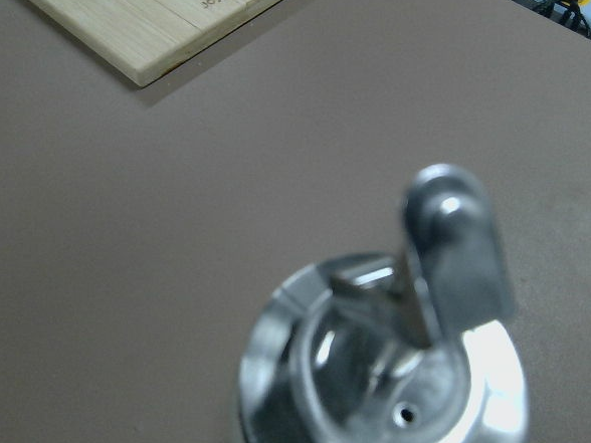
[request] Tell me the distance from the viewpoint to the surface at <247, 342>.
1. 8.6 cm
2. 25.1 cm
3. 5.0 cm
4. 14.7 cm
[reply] 2.
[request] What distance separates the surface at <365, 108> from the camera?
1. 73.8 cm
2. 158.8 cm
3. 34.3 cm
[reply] 3.
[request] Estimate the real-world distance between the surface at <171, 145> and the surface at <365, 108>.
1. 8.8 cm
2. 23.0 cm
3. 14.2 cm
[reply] 3.
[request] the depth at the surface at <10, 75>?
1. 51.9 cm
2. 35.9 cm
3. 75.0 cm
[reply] 2.
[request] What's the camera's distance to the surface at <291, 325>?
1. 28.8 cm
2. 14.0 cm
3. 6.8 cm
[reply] 2.
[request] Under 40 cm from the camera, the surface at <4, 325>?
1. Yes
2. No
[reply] 1.
